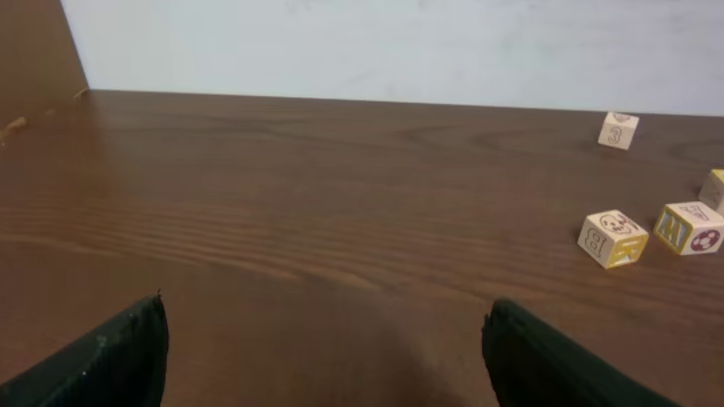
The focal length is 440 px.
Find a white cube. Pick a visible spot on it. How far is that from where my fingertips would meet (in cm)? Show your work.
Where the fingertips would meet: pixel (322, 321), depth ≈ 9.5 cm
White cube: pixel (621, 124), depth ≈ 46.5 cm
Ahead = object depth − fingertip depth = 46.5 − 9.5 = 37.0 cm
Right of the fingertips ≈ 32.1 cm
Down from the fingertips ≈ -8.0 cm
Distance = √(ahead² + right² + down²) = √(37.0² + 32.1² + (-8.0)²) = 49.6 cm
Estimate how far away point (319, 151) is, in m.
0.503
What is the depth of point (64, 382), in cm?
6.1
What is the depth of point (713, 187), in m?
0.372
